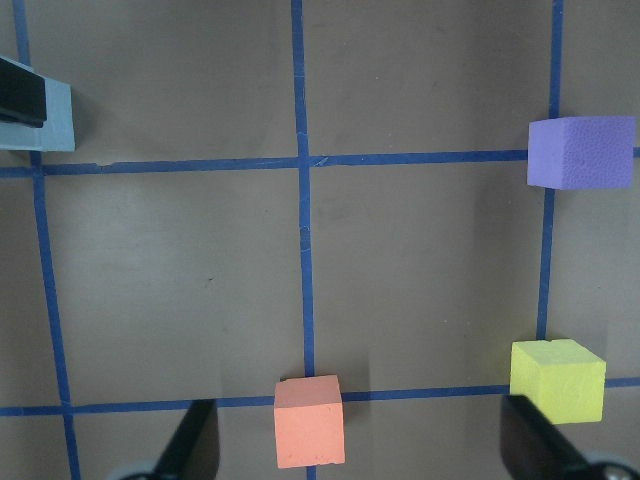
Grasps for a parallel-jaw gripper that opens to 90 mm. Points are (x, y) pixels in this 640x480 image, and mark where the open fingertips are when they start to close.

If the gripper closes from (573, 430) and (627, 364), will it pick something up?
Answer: No

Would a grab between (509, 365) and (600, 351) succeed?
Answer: Yes

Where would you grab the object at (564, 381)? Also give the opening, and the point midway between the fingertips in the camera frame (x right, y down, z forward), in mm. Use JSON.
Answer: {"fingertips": [[552, 421], [555, 335]], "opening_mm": 89, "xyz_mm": [223, 134, 447]}

